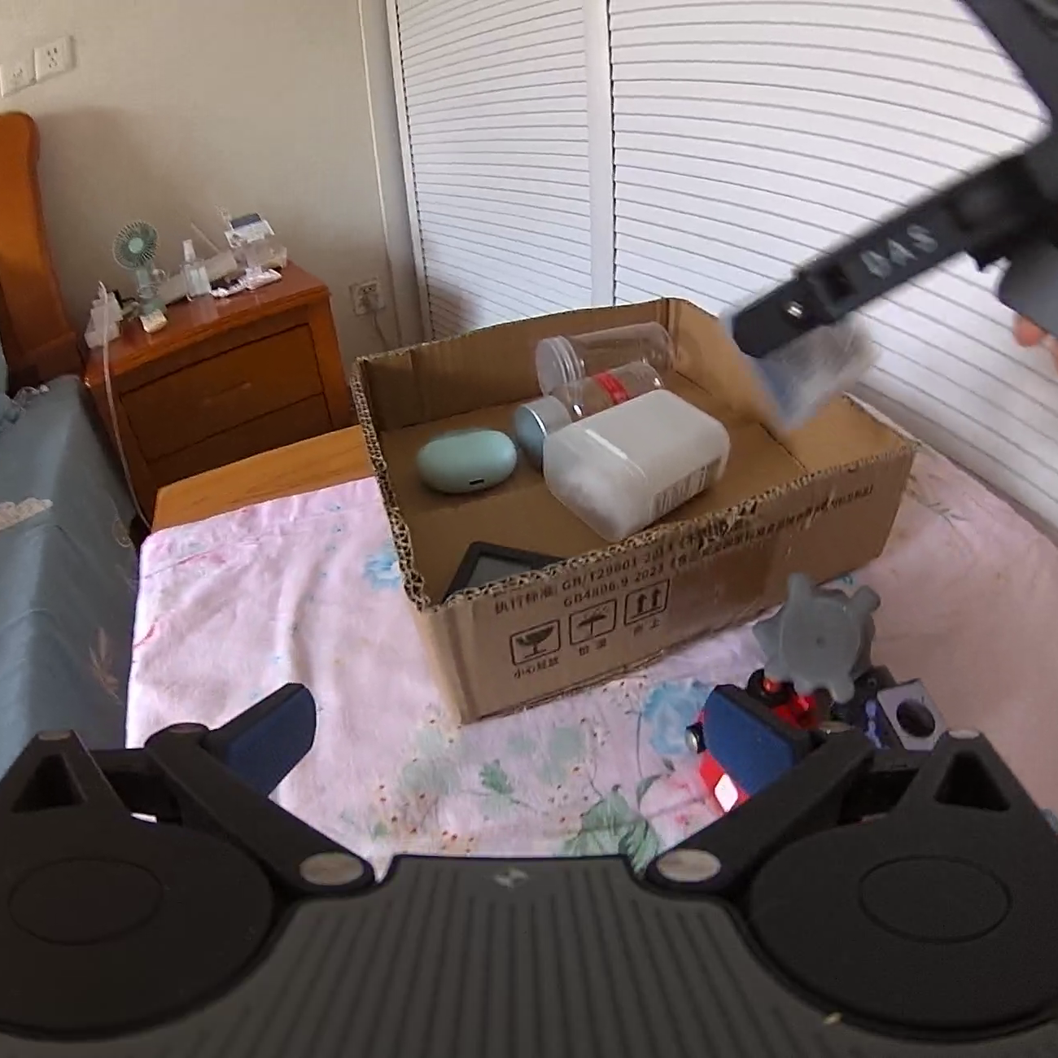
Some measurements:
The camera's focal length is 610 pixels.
Is the arm more likely to bump nearby things while moving the white container at pixel [627, 465] than while moving the cardboard box at pixel [808, 501]?
no
Which would be more likely to stick out past the edges of a small coaster if placed on it, the white container at pixel [627, 465] or the cardboard box at pixel [808, 501]?
the cardboard box
